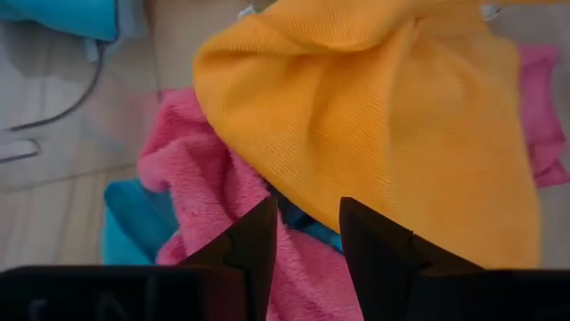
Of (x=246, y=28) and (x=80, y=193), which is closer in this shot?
(x=246, y=28)

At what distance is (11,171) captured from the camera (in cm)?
22.2

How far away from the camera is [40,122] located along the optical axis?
23.2cm

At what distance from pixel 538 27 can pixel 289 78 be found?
0.278 m

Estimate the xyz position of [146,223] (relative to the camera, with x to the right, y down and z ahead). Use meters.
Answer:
(-0.099, 0.042, 0.202)

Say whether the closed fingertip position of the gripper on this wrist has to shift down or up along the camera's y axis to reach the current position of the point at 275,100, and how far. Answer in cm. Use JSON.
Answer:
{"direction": "up", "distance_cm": 5.5}

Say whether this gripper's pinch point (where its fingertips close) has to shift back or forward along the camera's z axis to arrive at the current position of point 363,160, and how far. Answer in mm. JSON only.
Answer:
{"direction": "forward", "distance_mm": 52}

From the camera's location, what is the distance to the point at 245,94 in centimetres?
16.4

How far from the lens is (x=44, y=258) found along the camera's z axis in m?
0.206

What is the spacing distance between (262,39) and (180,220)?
110 millimetres

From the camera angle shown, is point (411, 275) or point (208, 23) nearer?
point (411, 275)

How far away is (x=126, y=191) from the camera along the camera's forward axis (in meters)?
0.207

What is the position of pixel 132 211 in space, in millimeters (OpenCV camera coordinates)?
(-110, 34, 203)

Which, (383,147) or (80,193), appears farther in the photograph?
(80,193)

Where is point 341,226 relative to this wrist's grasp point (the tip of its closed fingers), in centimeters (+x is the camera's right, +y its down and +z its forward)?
(0.9, 0.3, -0.8)

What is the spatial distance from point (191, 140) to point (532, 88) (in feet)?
0.943

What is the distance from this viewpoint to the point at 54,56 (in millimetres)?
247

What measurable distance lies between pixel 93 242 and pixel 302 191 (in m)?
0.165

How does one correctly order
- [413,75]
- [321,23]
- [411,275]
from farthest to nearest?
[413,75], [321,23], [411,275]

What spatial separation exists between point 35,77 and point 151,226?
0.171 metres

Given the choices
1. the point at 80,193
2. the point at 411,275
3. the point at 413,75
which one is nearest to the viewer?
the point at 411,275

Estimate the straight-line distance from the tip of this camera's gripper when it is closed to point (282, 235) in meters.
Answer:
0.062

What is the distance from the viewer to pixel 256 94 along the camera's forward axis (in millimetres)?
166

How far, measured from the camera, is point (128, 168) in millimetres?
226

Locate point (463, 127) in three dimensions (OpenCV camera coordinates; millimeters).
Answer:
(119, -24, 194)

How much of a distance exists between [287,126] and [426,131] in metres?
0.092

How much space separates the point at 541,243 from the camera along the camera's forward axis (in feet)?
0.739
